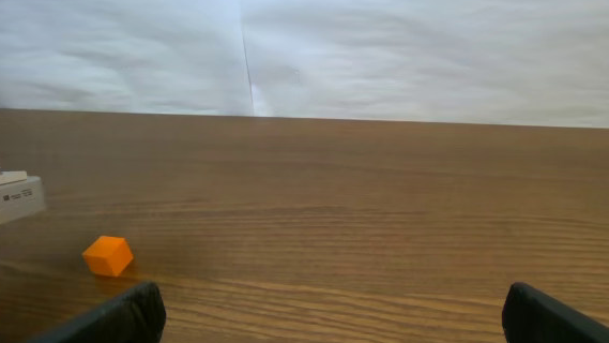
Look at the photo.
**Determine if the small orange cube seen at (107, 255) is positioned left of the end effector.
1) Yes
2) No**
1

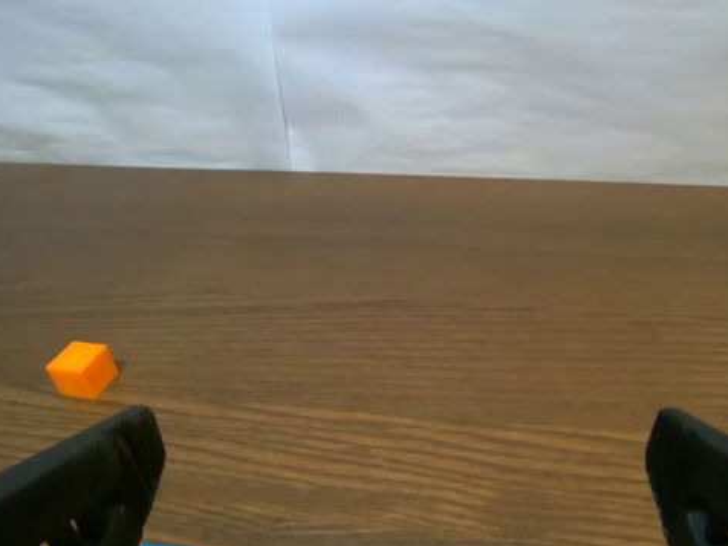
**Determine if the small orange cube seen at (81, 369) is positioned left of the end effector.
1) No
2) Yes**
2

